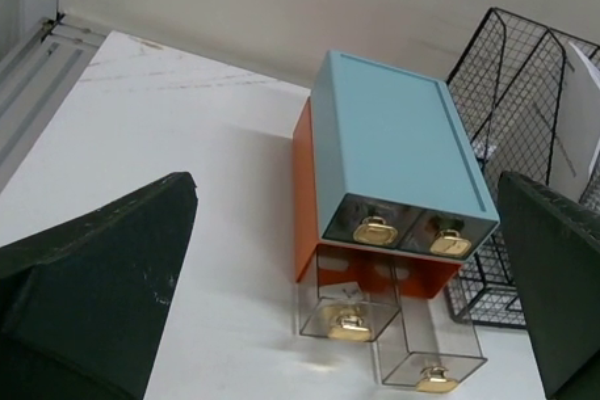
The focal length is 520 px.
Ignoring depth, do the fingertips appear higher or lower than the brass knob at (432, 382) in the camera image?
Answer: higher
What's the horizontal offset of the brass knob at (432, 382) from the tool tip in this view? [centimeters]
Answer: right: 7.0
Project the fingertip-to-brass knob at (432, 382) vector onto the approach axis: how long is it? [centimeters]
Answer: 3.0
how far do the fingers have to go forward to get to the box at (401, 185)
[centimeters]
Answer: 17.7
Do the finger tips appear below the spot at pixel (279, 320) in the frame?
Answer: no
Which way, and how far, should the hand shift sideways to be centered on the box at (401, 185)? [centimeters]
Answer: right: 4.3
